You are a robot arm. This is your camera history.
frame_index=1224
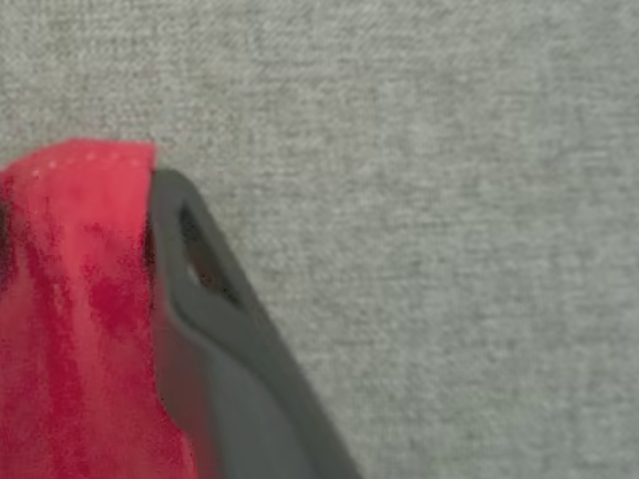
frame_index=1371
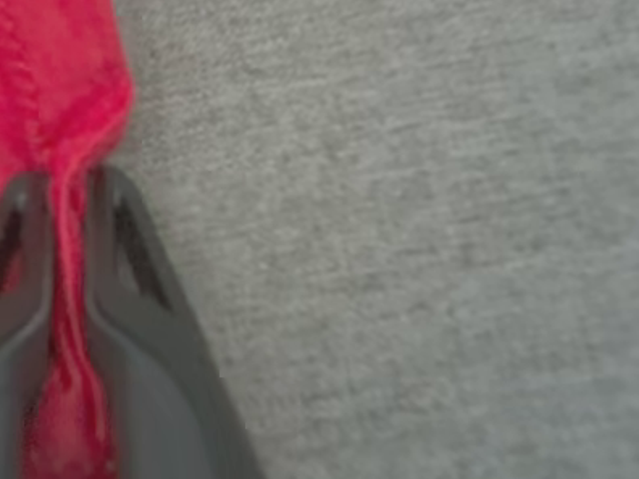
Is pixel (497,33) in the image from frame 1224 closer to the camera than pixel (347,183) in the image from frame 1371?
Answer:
nope
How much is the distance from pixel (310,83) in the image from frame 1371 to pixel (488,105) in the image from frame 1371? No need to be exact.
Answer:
about 2 centimeters
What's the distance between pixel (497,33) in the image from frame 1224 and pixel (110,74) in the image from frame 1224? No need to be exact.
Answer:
about 6 centimeters
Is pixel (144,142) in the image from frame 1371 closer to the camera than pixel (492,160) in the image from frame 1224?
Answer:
yep
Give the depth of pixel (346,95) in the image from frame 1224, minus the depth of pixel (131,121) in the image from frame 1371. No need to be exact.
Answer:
2 centimeters
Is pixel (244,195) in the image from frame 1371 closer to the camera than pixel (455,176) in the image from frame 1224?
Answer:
yep
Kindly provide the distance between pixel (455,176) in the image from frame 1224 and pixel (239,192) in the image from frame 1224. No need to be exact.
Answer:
about 3 centimeters
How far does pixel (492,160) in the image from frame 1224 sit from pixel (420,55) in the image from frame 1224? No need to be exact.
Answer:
about 2 centimeters
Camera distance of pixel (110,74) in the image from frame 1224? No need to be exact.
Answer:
about 11 centimeters
